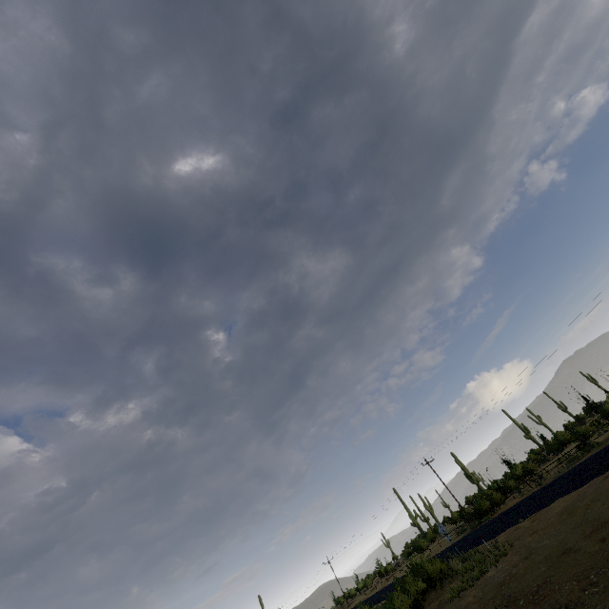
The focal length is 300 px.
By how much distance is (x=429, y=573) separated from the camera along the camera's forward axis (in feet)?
67.3

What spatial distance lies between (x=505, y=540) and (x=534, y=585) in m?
9.65

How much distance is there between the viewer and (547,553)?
13398mm

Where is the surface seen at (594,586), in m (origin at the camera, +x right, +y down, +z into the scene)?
(8.49, 8.27, 8.92)

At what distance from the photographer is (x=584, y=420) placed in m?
50.8

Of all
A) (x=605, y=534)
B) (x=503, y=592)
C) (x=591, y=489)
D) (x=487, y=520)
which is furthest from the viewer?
(x=487, y=520)

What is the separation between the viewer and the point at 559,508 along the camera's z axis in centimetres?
1734

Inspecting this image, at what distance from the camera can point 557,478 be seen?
25797 millimetres

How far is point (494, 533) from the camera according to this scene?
23578mm

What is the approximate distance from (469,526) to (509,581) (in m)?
27.3

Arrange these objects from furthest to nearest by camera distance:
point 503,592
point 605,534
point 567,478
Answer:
point 567,478
point 503,592
point 605,534

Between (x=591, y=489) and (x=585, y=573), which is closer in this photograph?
(x=585, y=573)

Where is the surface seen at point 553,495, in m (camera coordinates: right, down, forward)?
(17.05, 13.07, 20.86)

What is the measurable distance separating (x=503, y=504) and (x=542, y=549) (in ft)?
80.5

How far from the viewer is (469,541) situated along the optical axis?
28.1 metres

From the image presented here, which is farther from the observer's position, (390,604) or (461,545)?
(461,545)

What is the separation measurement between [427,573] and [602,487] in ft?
41.6

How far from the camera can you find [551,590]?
10438 mm

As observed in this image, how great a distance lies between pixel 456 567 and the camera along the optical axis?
67.1 feet

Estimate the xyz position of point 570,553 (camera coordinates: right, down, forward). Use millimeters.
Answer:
(10338, 9672, 11836)

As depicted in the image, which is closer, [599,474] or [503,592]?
[503,592]

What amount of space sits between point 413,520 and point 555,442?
3349cm

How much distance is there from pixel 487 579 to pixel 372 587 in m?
62.9
